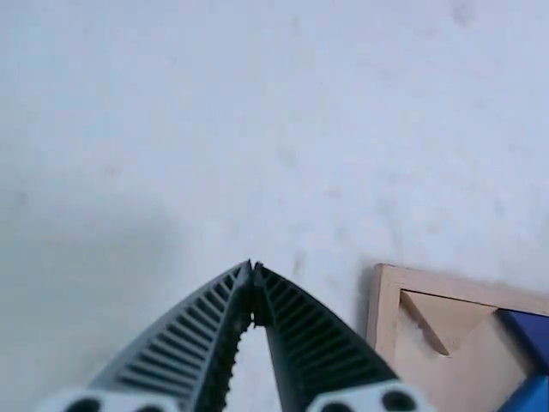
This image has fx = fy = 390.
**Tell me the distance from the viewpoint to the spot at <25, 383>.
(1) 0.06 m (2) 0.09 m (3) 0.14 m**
(3) 0.14 m

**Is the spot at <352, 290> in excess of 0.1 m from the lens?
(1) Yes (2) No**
(1) Yes

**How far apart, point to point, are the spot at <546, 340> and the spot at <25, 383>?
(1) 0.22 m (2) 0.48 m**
(1) 0.22 m

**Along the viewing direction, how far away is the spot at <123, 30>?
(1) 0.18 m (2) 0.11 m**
(1) 0.18 m

